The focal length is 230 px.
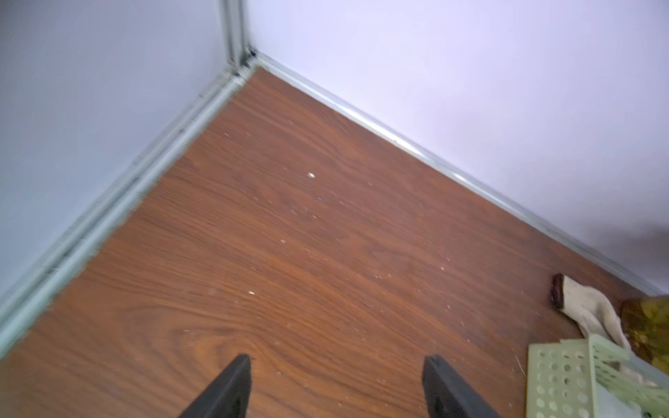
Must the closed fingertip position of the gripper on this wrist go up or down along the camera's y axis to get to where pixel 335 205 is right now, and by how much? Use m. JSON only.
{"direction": "up", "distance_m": 0.076}

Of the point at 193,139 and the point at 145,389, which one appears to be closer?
the point at 145,389

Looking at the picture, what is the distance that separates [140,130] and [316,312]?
32.7 centimetres

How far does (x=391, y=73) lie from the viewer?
0.376m

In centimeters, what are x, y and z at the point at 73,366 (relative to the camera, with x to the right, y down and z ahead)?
(-23.5, 11.8, 20.9)

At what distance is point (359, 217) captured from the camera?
35.2 centimetres

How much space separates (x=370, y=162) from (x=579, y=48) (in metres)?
0.277

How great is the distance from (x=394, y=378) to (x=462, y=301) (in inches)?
5.99

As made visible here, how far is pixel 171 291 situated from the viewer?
0.823 feet

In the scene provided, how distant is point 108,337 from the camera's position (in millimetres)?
224

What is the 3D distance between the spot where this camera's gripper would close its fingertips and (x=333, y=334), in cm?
20.1

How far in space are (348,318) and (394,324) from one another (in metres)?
0.064

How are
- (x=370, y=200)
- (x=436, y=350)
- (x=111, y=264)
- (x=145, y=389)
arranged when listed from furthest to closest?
(x=370, y=200), (x=436, y=350), (x=111, y=264), (x=145, y=389)

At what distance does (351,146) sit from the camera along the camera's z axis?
0.400 metres

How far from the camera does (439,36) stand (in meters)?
0.318

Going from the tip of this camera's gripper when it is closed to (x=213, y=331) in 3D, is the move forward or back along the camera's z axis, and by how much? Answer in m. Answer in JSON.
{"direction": "forward", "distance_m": 0.153}

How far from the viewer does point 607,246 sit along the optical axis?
18.60 inches

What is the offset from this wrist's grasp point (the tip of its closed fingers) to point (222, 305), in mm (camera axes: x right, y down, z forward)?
(-124, 33, 164)

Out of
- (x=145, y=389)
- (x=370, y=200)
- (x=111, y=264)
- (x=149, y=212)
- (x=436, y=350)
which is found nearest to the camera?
(x=145, y=389)

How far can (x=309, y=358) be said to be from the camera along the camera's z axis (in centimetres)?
26.6

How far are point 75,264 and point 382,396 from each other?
1.158ft

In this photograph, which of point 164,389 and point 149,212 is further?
point 149,212

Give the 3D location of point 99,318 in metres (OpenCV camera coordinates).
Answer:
(-0.228, 0.084, 0.227)

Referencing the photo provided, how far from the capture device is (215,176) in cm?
31.2

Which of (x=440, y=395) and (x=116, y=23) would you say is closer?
(x=440, y=395)

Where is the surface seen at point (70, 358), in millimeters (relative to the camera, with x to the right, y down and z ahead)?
(-239, 112, 211)

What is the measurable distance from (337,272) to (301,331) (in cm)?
8.0
